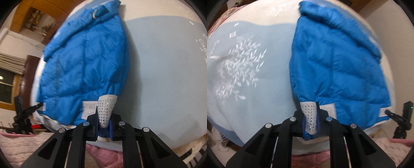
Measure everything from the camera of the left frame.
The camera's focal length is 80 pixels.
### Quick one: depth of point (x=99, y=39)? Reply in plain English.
Along the camera's viewing axis, point (x=99, y=39) is 16.3 cm out.

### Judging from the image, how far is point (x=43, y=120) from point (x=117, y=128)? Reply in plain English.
As the crow flies, point (x=43, y=120) to point (x=117, y=128) is 46.9 cm.

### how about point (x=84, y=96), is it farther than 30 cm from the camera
No

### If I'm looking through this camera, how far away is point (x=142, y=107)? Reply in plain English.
Point (x=142, y=107) has a depth from the camera of 11.8 cm.

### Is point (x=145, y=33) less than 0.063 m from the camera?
No

